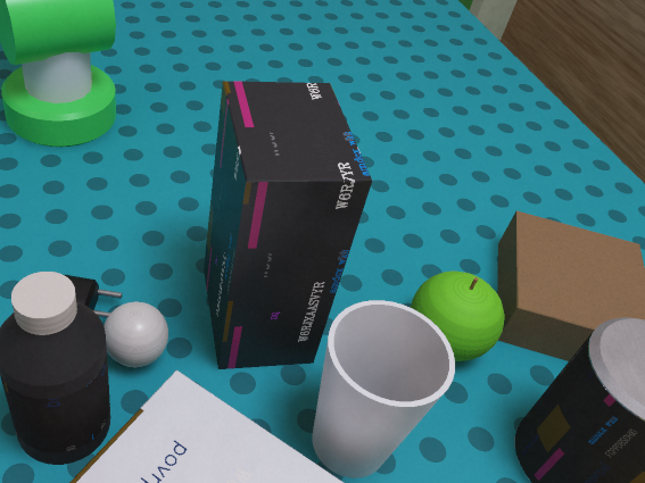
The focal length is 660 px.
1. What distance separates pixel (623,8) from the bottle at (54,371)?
The vector from pixel (623,8) to the bottle at (54,371) has a length of 0.826 meters.
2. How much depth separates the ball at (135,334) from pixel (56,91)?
Behind the ball at (135,334), at a greater camera distance, sits pixel (56,91), by 0.148 meters.
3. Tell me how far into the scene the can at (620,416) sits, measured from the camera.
Seen from the camera, the can at (620,416) lies at a depth of 0.359 meters.
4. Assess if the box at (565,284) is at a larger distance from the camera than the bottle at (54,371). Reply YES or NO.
YES
